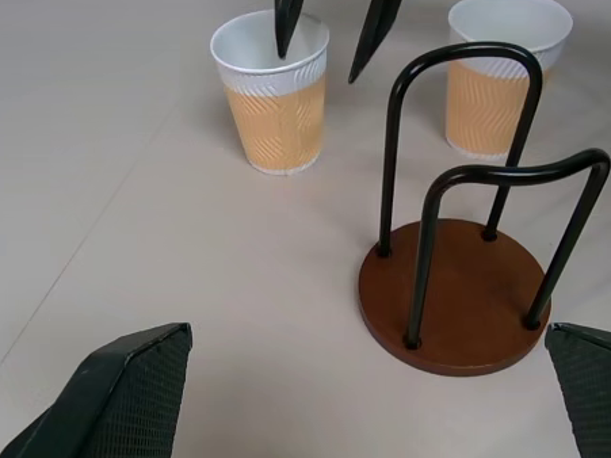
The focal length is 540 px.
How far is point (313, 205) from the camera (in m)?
0.354
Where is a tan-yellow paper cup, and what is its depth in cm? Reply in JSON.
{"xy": [275, 95], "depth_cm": 32.3}
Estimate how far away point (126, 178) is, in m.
0.385
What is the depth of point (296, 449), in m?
0.256
